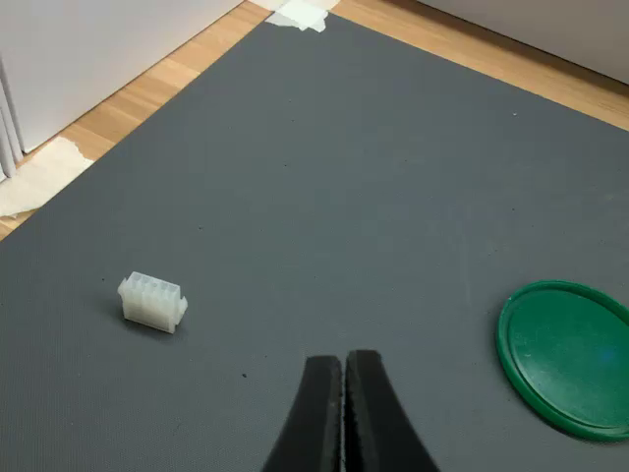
Jaw opening for the white terminal in centimeters? Return JSON. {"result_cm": 3.1}
Measure the green lid at x=567, y=356 to the white terminal at x=152, y=303, straight line. Measure in centimeters. Return JSON. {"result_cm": 20.3}
How much distance separates the camera from the green lid in centimeters? Return JSON. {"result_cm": 30.0}
